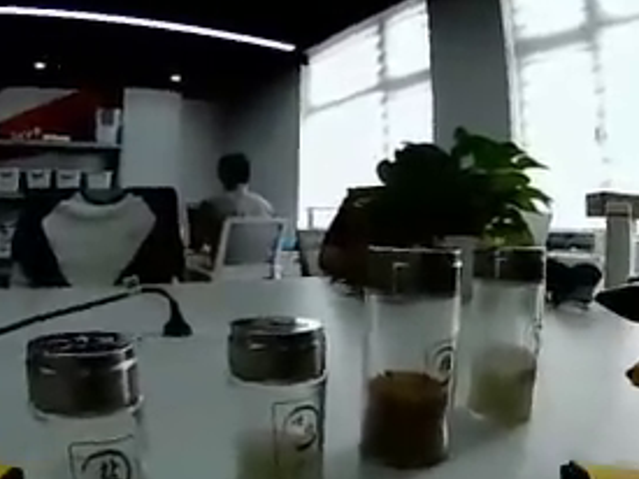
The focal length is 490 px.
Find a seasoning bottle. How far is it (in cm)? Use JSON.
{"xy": [277, 354], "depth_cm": 20.4}
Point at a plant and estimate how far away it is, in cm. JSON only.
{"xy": [463, 191], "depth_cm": 95.4}
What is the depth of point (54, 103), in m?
4.660
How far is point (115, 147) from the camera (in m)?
4.811
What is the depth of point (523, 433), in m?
0.286
